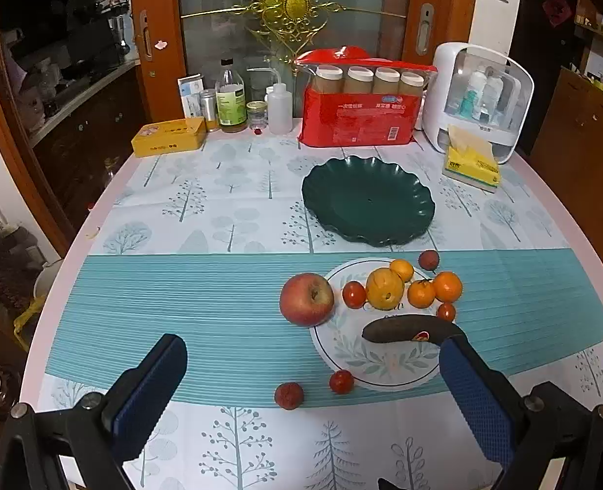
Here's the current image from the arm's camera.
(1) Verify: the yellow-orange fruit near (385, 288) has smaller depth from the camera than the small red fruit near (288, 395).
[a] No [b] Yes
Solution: a
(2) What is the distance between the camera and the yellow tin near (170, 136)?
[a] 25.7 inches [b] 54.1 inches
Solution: a
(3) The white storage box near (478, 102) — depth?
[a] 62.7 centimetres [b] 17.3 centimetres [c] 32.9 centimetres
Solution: a
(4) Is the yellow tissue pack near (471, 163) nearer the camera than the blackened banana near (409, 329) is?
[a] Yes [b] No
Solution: b
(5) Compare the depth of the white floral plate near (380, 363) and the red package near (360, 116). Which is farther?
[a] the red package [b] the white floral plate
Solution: a
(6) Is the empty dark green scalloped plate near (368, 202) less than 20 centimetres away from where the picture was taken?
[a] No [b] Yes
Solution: a
